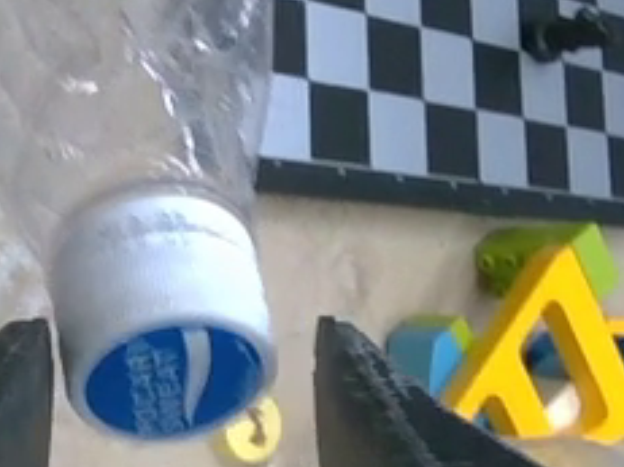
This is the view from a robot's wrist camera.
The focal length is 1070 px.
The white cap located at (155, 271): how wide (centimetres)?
2.9 centimetres
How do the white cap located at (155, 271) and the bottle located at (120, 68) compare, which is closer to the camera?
The white cap
